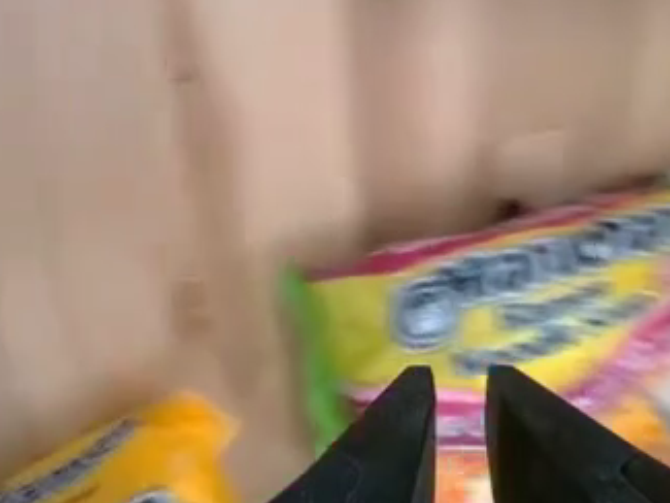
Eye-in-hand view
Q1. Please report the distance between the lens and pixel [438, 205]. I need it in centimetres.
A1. 20.9 cm.

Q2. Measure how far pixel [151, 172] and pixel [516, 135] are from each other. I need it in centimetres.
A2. 12.3 cm.

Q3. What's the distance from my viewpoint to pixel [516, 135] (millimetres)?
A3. 222 mm.

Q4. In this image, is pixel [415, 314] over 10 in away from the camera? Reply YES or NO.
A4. NO.

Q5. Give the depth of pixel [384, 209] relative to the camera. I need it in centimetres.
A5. 19.7 cm.

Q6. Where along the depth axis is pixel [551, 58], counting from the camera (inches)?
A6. 8.8 in.

